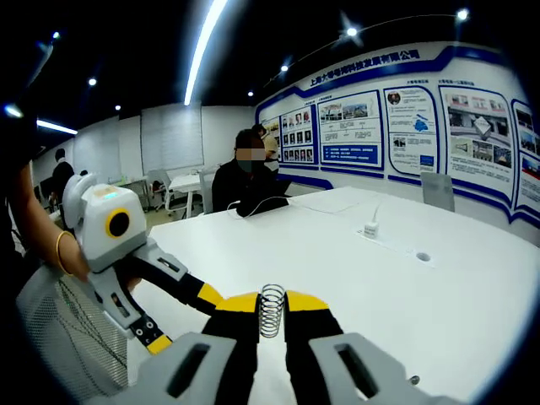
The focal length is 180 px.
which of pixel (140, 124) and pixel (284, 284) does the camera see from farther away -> pixel (140, 124)
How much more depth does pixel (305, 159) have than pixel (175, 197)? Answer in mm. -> 894
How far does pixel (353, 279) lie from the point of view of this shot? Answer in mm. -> 291
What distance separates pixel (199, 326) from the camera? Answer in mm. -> 204
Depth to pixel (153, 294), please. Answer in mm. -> 255
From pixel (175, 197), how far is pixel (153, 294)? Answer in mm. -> 2441
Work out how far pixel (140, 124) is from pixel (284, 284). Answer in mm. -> 4930
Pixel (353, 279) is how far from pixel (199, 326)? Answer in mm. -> 278
